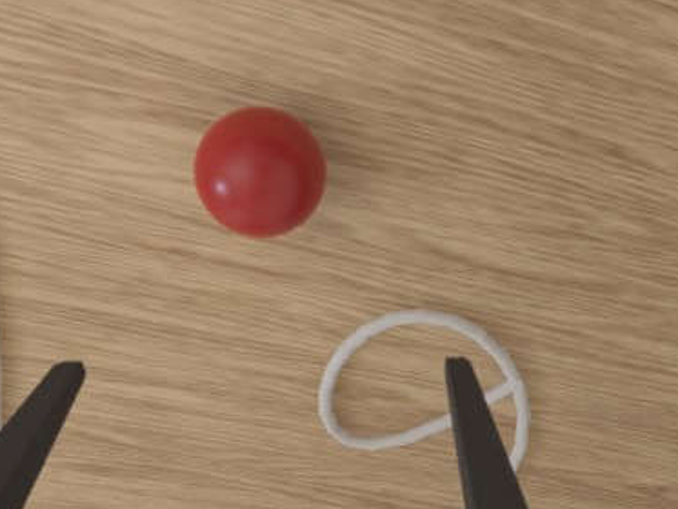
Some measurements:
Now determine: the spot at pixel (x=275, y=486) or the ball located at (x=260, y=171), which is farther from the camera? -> It would be the spot at pixel (x=275, y=486).
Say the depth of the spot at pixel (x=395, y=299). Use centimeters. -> The spot at pixel (x=395, y=299) sits about 24.5 centimeters away.
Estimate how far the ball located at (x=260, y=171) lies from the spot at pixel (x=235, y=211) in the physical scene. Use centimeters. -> Somewhere around 1.5 centimeters.
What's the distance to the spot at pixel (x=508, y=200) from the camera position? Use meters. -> Looks like 0.216 meters.
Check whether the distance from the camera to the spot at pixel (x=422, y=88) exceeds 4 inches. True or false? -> true
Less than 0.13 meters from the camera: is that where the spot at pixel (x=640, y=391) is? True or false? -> false
